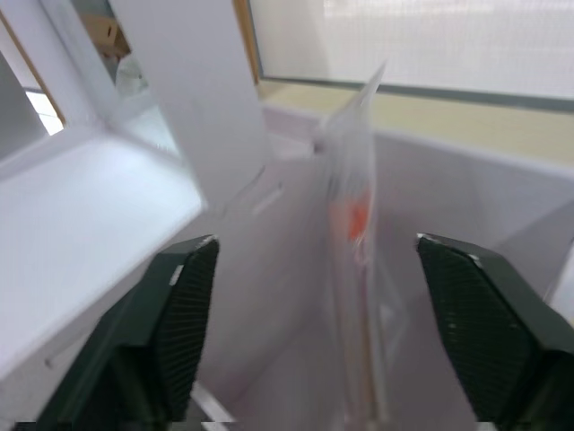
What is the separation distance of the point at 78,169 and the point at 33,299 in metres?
0.111

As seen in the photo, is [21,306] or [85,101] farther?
[85,101]

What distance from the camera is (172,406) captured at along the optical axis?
0.067 meters

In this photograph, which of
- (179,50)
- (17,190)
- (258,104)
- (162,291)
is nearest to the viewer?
(162,291)

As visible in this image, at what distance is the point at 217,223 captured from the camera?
6.08 inches

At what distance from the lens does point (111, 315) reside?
0.064 metres

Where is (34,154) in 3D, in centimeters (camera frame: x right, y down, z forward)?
(-16.9, -3.9, 23.1)

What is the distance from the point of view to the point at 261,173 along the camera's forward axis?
16.4 centimetres

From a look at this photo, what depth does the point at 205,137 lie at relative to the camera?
0.135 m

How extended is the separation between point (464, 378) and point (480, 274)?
24 mm

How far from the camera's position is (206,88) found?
12.8 centimetres

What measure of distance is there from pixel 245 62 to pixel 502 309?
0.399 ft

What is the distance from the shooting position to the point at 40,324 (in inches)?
4.93

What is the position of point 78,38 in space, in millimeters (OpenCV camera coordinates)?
(-123, -103, 204)

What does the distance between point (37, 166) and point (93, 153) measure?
1.51 inches

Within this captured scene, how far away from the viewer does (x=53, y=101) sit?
0.738 feet

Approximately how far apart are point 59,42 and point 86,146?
0.220 ft

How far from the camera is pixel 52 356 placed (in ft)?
0.391

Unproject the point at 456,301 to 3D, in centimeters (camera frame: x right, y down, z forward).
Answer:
(3.9, 2.0, 8.1)

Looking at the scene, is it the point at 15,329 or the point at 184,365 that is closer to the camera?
the point at 184,365

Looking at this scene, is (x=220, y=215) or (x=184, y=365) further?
(x=220, y=215)

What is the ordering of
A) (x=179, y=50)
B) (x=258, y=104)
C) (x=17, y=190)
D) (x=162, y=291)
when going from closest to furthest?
(x=162, y=291), (x=179, y=50), (x=258, y=104), (x=17, y=190)

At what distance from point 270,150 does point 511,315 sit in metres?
0.122
